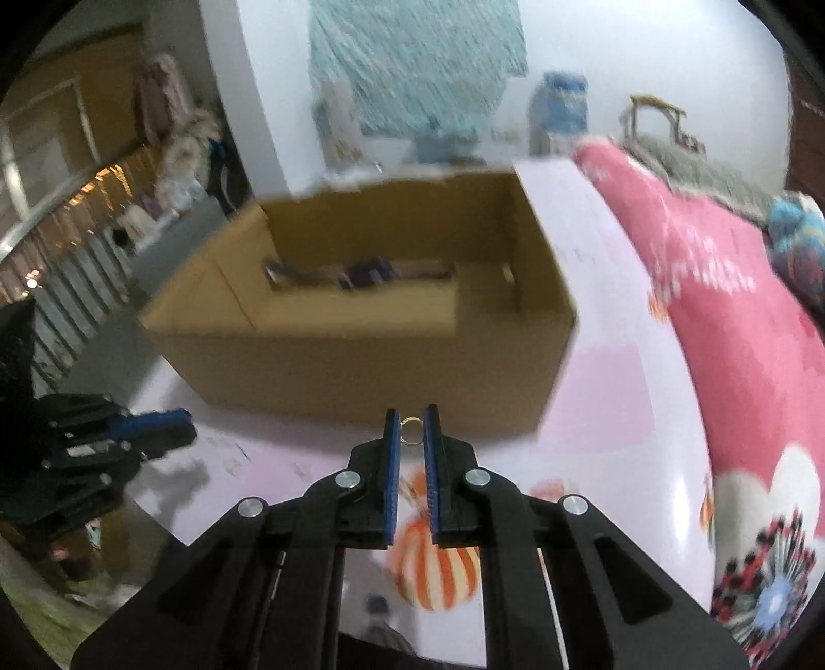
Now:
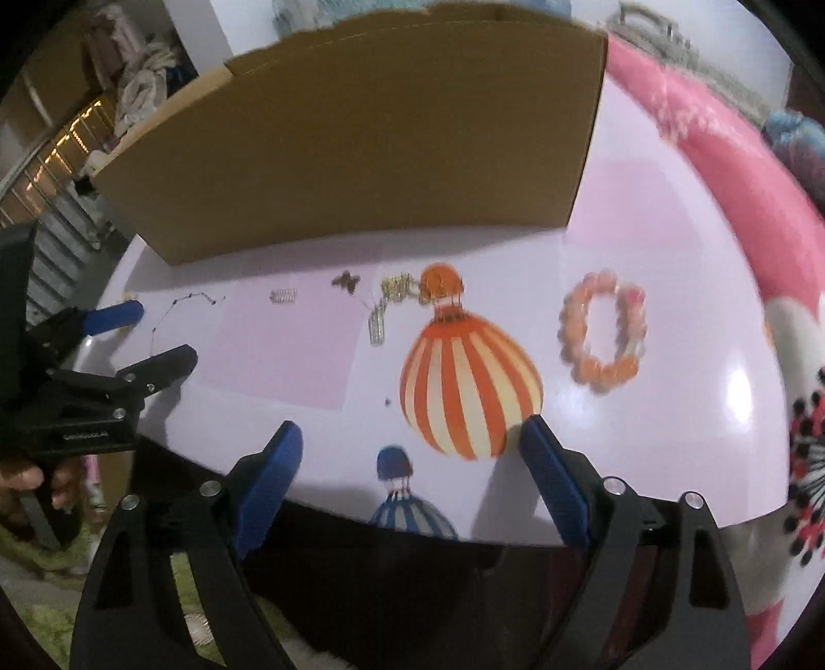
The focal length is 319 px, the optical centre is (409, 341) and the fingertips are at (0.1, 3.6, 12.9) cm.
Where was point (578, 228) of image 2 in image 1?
[550, 430]
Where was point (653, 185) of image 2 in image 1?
[628, 374]
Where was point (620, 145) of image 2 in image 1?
[608, 325]
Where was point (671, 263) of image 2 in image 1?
[622, 460]
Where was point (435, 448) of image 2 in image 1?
[405, 599]
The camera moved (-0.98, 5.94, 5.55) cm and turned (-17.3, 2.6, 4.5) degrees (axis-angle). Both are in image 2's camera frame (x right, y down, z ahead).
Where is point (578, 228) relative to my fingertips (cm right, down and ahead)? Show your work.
In image 1: (550, 430)
Lens distortion: too large to triangulate
Depth by eye ≈ 15.4 cm
Right of the camera ≈ 9.6 cm
Down from the camera ≈ -6.4 cm
Offset = (right, down, depth) - fingertips = (9.6, -6.4, 15.4) - (0.1, 3.6, 12.9) = (9.5, -10.0, 2.5) cm
Between the fingers? no
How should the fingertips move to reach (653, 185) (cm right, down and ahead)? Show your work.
In image 1: (628, 374)
Lens distortion: too large to triangulate
Depth by eye ≈ 15.1 cm
Right of the camera ≈ 16.9 cm
Down from the camera ≈ -10.8 cm
Offset = (right, down, depth) - fingertips = (16.9, -10.8, 15.1) - (0.1, 3.6, 12.9) = (16.8, -14.4, 2.2) cm
Between the fingers? no
